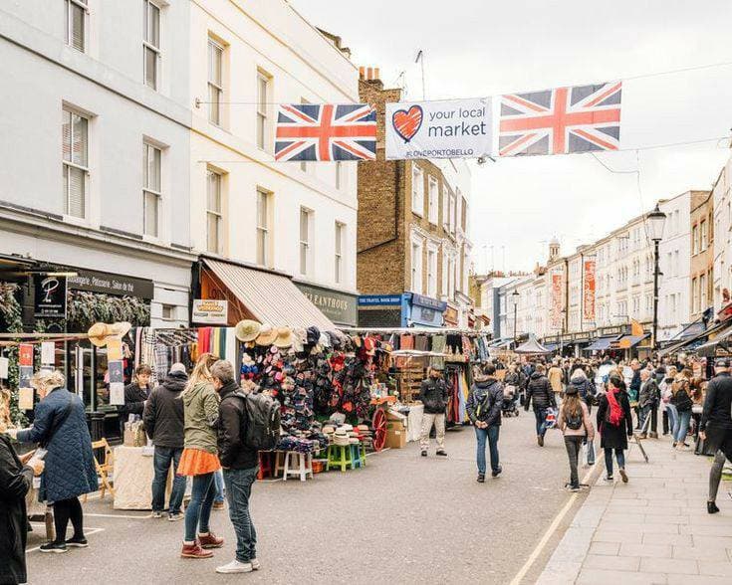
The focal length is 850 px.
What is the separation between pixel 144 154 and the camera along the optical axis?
17.3 m

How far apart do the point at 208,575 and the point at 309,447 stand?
596 centimetres

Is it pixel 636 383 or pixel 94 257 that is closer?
pixel 94 257

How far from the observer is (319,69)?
82.8 feet

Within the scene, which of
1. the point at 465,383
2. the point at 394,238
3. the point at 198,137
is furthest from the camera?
the point at 394,238

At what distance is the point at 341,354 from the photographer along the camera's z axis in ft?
51.3

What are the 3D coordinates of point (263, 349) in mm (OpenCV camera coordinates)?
(-1684, 940, 13922)

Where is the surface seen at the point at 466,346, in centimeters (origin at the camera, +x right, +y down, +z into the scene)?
(279, 151, 2353)

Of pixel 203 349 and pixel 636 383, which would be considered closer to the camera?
pixel 203 349

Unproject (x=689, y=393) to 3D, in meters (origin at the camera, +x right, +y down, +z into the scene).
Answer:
(6.98, 2.18, 18.30)

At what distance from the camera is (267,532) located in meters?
9.29

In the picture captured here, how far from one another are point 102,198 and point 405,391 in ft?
30.6

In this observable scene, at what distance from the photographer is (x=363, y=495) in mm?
11820

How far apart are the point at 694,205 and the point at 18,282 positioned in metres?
46.7

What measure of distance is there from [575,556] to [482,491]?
4239mm

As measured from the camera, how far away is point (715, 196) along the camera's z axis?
141 ft

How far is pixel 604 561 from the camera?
25.9 feet

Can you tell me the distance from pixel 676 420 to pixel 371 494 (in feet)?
32.5

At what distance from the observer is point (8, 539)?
183 inches

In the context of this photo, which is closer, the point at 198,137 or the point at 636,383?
the point at 198,137

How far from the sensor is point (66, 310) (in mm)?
13844

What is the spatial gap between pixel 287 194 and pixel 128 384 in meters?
10.3

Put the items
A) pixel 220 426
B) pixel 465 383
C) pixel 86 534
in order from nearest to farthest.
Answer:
pixel 220 426 → pixel 86 534 → pixel 465 383
